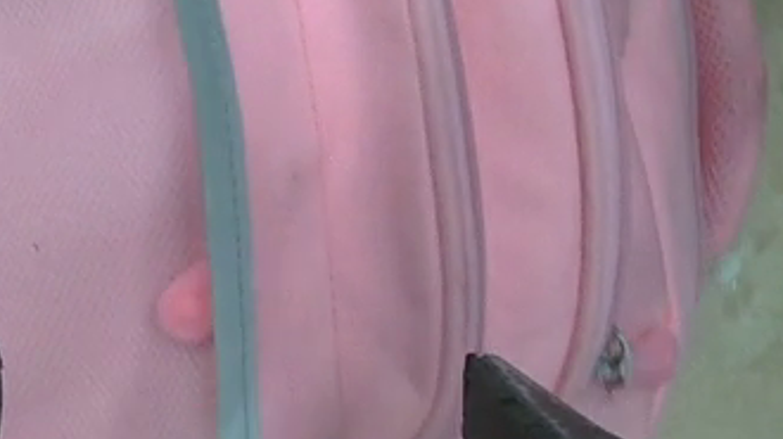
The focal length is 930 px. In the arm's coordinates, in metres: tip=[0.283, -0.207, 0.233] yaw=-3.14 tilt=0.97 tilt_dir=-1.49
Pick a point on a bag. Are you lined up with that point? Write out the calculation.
Bag: pixel (98, 74)
Where the gripper would land, going straight down: (263, 363)
Error right in the image ≈ -0.040 m
Error up in the image ≈ 0.066 m
Image right, in the arm's axes = (cos(yaw), sin(yaw)) = (cos(-3.14), sin(-3.14)) = (-1.000, -0.002)
Image up, in the arm's axes = (-sin(yaw), cos(yaw)) = (0.002, -1.000)
Move = error right × image right + error up × image up = -0.040 × (-1.000, -0.002) + 0.066 × (0.002, -1.000) = (0.040, -0.066) m
Goal = tip + move = (0.283, -0.207) + (0.040, -0.066) = (0.323, -0.273) m
Length of the move = √(0.040² + (-0.066)²) = 0.077 m
Lined up (within 0.02 m)? 0.077 ≥ 0.02, so no
